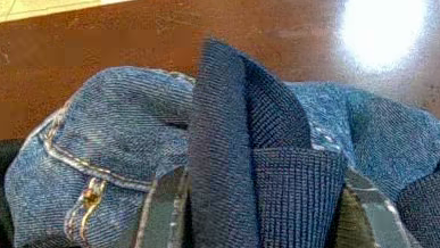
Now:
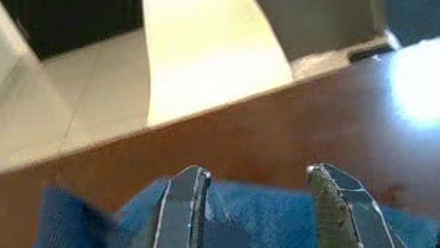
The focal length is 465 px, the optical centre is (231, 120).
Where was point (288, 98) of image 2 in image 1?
out of view
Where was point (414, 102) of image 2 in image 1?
[385, 12]
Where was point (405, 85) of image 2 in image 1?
out of view
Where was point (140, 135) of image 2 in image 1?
[90, 12]
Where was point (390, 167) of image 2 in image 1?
[352, 73]
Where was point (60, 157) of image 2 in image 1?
out of view
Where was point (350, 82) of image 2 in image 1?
out of view
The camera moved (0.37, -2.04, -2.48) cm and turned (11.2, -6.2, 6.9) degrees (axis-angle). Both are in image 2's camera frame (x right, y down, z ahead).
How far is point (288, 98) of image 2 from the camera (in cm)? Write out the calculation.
Match in image 1: out of view, so can't triangulate
Estimated depth ≈ 55.2 cm
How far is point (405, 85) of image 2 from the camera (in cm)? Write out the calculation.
Match in image 1: out of view, so can't triangulate
Estimated depth ≈ 50.2 cm
